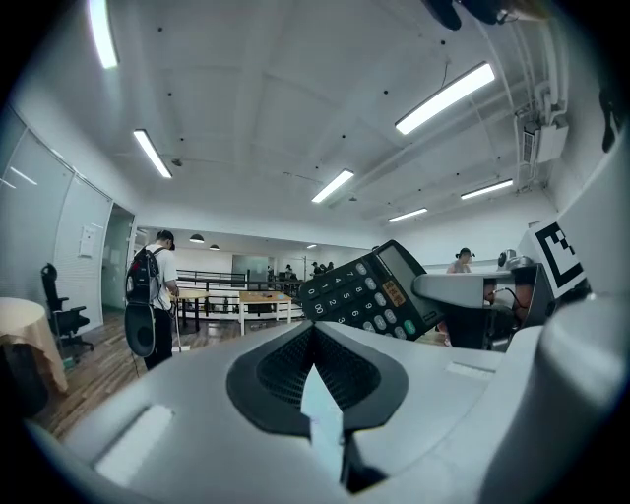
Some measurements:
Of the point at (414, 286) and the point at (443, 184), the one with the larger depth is the point at (443, 184).
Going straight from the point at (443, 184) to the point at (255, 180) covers 4.96m.
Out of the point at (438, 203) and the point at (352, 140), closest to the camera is the point at (352, 140).
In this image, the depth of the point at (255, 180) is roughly 3.71m.
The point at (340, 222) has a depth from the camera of 4.91m.
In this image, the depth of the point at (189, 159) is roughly 2.35m.
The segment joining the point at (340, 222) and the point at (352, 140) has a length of 2.83m.
